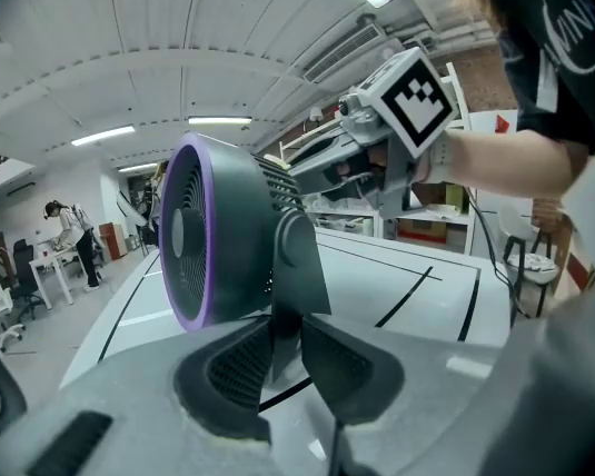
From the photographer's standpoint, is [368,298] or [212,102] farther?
[212,102]

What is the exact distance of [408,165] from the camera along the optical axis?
129 mm

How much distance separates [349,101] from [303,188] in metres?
0.10

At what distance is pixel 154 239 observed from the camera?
9.719 ft

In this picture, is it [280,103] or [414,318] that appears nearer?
[414,318]

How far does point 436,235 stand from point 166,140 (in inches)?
236.00

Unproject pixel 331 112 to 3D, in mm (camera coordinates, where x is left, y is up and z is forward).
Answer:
(-679, 2351, 2701)

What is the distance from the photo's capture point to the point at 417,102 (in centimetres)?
9.1

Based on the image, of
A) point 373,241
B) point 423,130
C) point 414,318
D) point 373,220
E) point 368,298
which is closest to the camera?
point 423,130

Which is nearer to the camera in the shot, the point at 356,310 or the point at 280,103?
the point at 356,310

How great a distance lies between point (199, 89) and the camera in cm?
194.5

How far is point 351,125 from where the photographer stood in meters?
0.14

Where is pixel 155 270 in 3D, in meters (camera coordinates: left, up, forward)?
(0.356, -0.086, 0.340)

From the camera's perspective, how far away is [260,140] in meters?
4.86

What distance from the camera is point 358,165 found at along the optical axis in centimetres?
14.8

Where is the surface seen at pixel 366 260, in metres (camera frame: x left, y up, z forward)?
(-0.131, -0.044, 0.308)

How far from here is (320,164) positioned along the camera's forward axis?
0.15 meters

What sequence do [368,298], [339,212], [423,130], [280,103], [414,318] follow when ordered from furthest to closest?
[280,103], [339,212], [368,298], [414,318], [423,130]

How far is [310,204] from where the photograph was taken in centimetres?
281.8

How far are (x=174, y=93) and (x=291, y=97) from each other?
87.35 inches

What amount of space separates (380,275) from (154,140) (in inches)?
209.95

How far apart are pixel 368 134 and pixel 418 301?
19.6 centimetres

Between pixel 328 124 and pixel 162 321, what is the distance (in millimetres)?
2735
